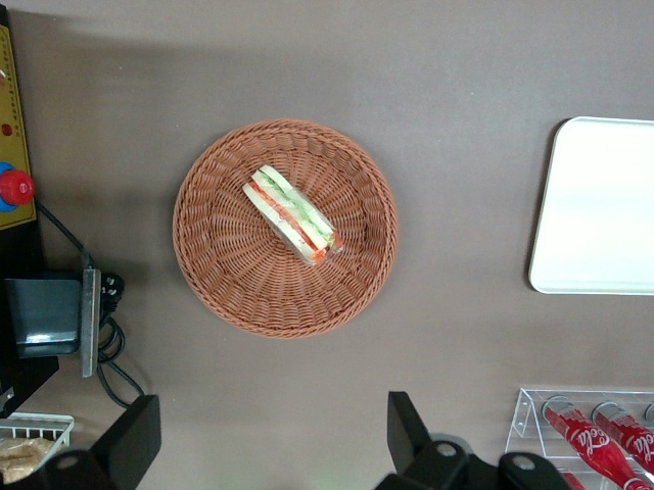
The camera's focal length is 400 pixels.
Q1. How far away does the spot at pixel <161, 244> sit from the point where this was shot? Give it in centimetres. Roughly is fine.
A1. 56 cm

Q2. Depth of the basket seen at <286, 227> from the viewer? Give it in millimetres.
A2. 471 mm

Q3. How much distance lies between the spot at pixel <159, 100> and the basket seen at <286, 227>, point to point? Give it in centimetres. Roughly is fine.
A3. 24 cm

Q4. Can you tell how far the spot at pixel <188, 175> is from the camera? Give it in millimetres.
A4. 491 mm

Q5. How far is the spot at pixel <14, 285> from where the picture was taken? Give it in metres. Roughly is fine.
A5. 0.49 m

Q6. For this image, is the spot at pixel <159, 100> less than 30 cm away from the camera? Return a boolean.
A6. false

